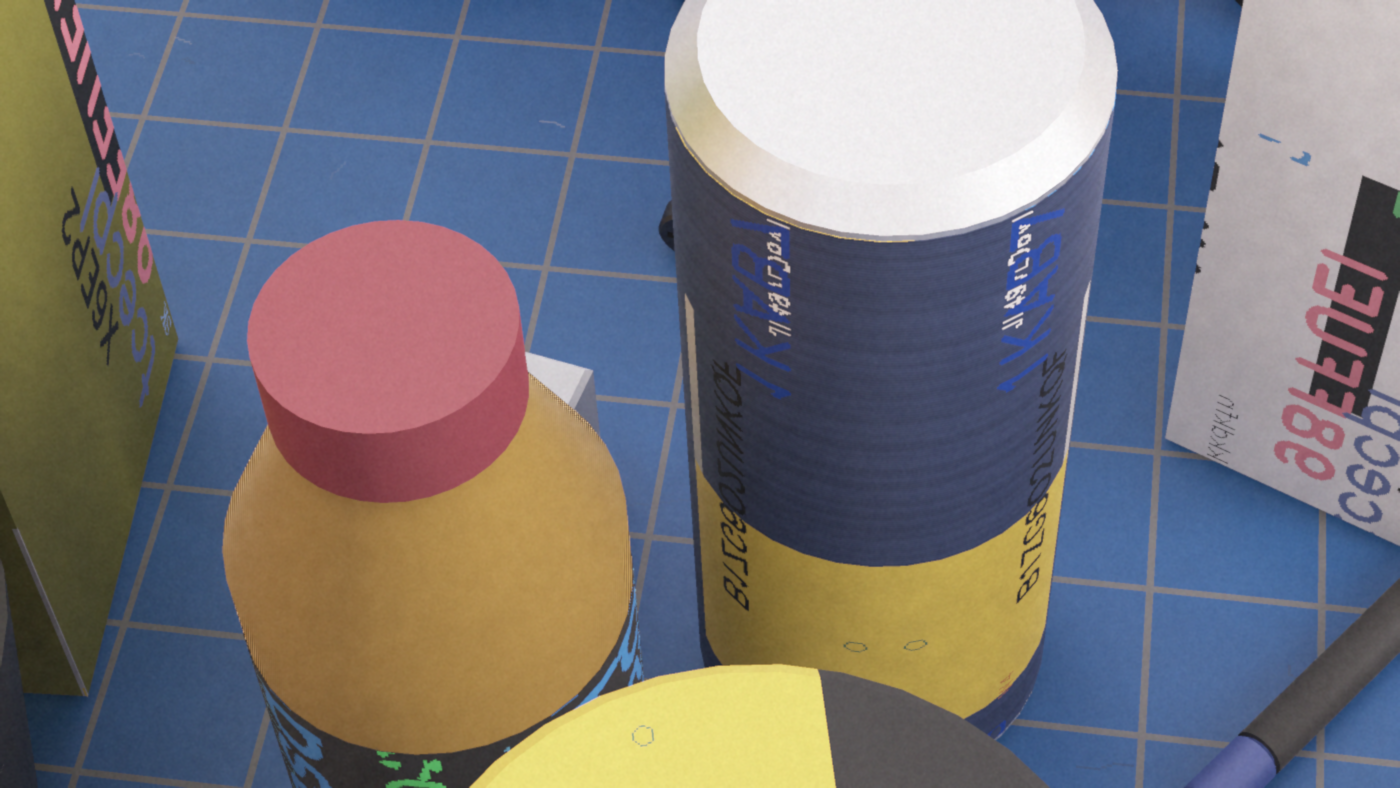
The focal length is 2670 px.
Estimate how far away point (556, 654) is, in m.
0.315
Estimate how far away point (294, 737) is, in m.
0.332
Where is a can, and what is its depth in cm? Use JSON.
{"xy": [884, 327], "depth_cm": 31.0}
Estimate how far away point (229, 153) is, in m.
0.484
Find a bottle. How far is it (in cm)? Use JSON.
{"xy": [419, 519], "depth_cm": 29.9}
